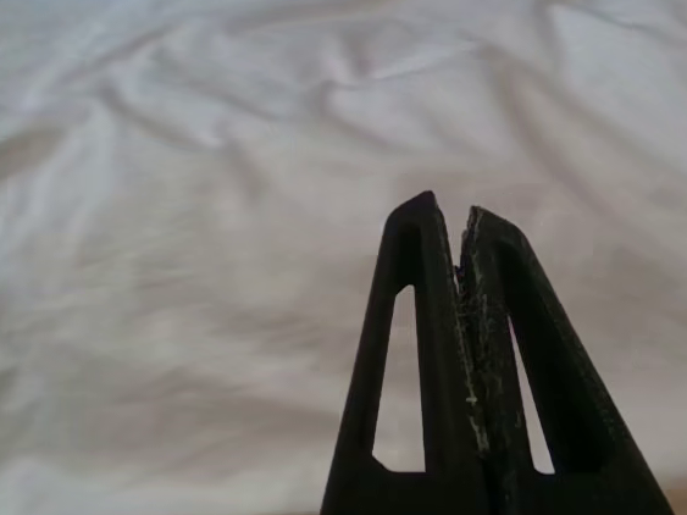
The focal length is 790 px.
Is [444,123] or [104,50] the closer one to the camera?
[444,123]

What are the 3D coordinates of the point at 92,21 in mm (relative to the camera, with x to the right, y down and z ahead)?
(-146, -137, 471)

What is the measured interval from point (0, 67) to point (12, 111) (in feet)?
0.16

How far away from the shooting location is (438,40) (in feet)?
1.41

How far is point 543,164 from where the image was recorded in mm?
345

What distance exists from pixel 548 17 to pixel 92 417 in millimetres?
309

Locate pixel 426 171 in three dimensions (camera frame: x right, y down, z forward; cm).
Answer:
(3.6, -3.8, 34.5)

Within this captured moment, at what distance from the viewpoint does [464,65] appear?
39.5 centimetres

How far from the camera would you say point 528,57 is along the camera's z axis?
40.7cm

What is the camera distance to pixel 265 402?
0.33 metres

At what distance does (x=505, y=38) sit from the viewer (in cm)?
41.9

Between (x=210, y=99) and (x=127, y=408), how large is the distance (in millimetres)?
156

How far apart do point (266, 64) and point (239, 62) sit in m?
0.01

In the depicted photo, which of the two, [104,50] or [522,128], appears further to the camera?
[104,50]

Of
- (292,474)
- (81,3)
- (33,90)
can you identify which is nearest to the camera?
(292,474)

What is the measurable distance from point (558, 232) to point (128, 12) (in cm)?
29.5

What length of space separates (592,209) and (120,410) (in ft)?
0.72

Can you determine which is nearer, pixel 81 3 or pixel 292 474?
pixel 292 474

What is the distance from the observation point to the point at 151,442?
0.34 metres

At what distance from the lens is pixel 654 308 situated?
321mm

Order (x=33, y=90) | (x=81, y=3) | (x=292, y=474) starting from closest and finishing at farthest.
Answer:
1. (x=292, y=474)
2. (x=33, y=90)
3. (x=81, y=3)

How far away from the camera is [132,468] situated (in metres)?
0.34

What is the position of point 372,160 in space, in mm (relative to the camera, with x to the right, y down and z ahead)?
(13, -43, 354)
